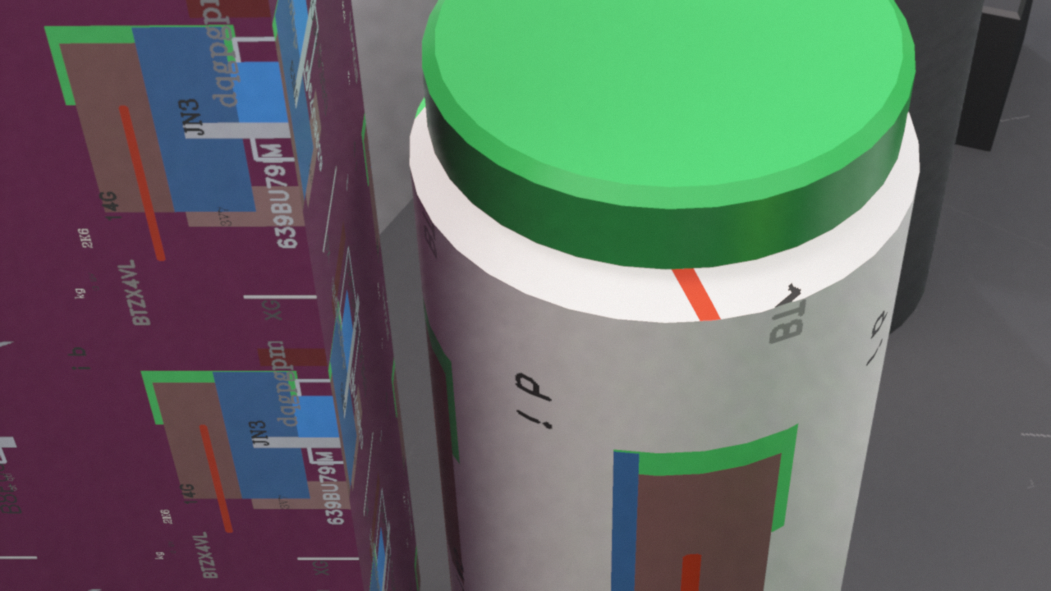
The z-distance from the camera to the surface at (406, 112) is 42.1 cm.
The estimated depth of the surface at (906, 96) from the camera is 23.2 cm.
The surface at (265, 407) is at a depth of 23.2 cm.
